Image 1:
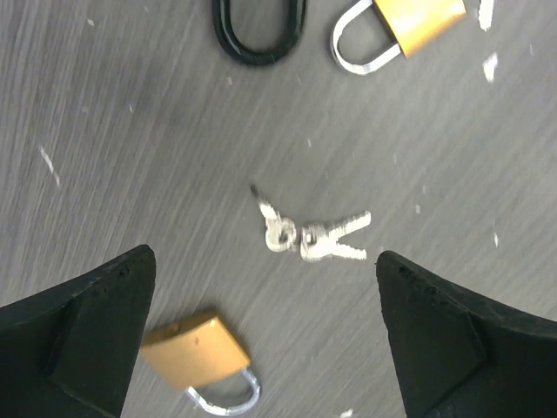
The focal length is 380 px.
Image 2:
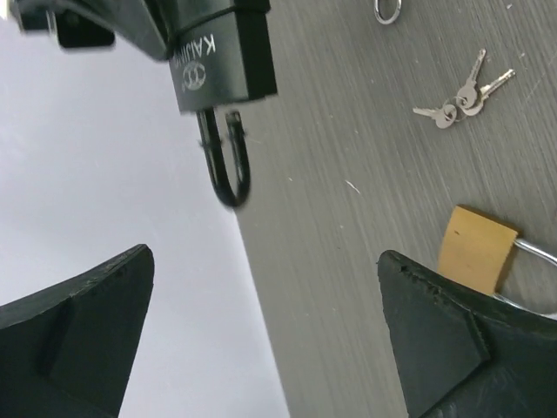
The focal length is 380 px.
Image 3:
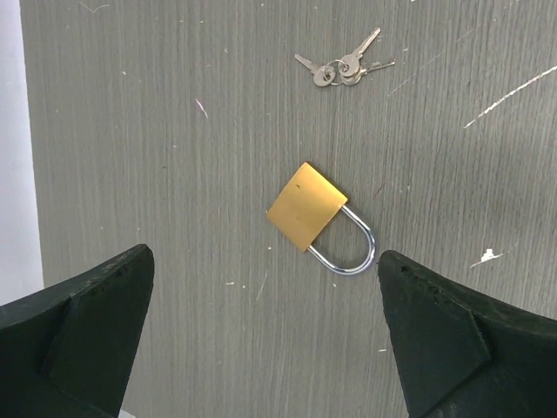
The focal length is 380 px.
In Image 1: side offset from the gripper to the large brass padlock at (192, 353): 5 cm to the left
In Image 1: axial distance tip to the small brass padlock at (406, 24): 9 cm
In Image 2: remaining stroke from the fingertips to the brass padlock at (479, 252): 8 cm
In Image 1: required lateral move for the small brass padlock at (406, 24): right
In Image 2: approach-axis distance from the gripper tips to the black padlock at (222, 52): 6 cm
